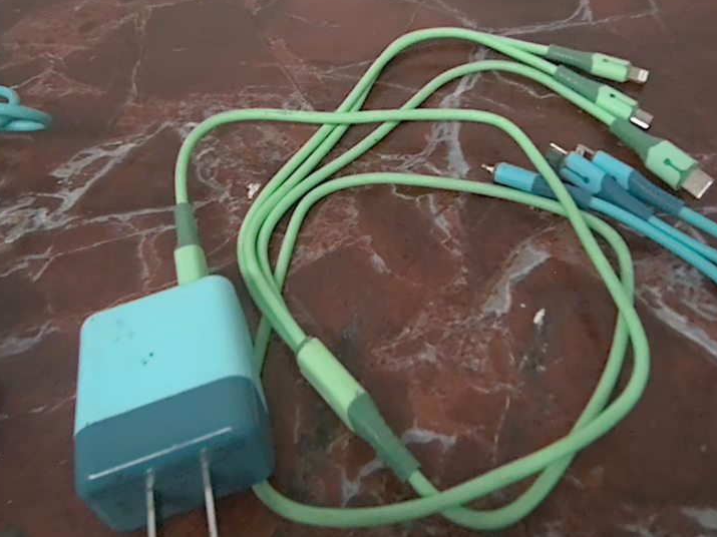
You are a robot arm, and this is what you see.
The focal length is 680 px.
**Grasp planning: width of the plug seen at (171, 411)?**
4.2 centimetres

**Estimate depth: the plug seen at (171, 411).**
15.2 centimetres

